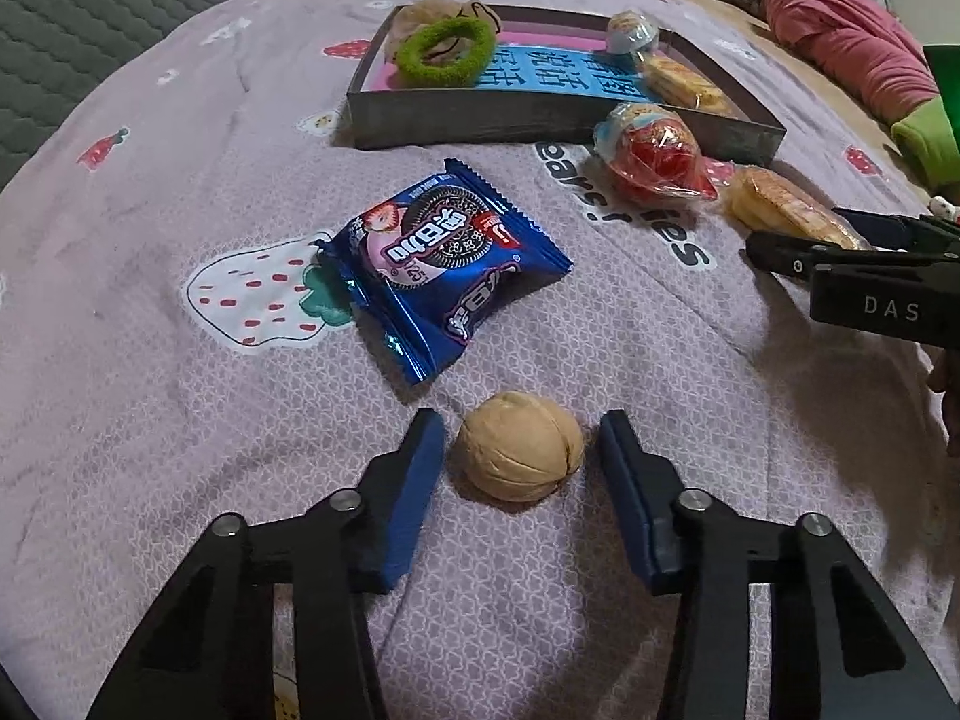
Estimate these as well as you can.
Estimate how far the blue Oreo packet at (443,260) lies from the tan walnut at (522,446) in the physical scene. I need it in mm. 65 millimeters
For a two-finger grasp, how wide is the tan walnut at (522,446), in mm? 33 millimeters
